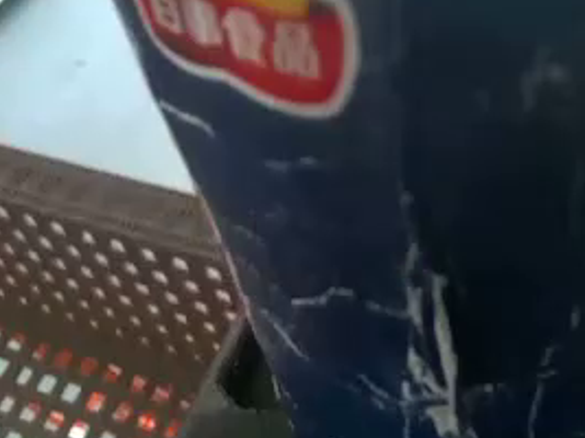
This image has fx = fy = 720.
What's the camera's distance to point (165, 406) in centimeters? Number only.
26.8
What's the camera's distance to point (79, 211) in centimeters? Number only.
23.2
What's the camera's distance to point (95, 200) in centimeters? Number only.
23.3
